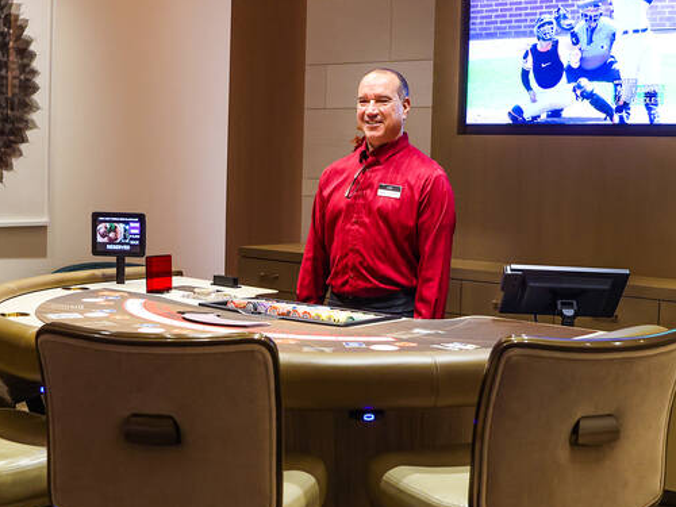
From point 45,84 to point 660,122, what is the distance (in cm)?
336

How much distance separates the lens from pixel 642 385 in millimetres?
2243

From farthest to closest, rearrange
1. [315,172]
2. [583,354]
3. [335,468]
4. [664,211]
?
[315,172] → [664,211] → [335,468] → [583,354]

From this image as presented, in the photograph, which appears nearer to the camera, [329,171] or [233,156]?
[329,171]

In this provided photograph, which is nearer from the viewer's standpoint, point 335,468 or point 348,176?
point 335,468

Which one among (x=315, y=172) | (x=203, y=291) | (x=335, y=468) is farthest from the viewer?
(x=315, y=172)

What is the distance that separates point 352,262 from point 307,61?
2538 mm

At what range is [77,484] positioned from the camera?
7.10ft

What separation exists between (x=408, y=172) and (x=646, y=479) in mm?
1897

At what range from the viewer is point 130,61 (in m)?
6.62

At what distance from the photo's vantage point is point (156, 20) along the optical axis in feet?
22.1

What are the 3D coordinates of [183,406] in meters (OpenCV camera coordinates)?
(-0.29, 0.29, 2.05)

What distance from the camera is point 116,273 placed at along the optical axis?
153 inches

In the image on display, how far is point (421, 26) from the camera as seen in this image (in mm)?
5805

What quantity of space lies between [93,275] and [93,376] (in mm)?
1906

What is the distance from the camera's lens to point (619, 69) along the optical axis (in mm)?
4922

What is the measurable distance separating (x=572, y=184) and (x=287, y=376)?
3.03m

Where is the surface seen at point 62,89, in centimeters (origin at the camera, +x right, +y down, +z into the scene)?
(-157, -94, 626)

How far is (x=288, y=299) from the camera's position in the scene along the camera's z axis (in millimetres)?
4393

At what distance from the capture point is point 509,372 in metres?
2.11

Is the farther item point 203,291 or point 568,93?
point 568,93

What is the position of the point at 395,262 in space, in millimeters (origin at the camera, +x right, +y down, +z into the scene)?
(212, 35, 4068)

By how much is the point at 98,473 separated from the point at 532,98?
11.7ft
